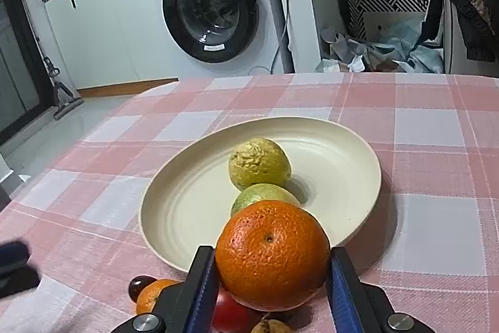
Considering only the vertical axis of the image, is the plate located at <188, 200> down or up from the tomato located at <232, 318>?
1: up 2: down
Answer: 1: up
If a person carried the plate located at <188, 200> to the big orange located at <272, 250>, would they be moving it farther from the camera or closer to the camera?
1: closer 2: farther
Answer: 1: closer
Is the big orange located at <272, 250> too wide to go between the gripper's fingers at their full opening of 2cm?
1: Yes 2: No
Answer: 1: Yes
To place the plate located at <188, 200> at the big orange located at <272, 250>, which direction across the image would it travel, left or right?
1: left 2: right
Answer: 2: right
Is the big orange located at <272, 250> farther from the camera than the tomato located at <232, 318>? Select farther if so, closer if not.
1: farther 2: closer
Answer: 2: closer
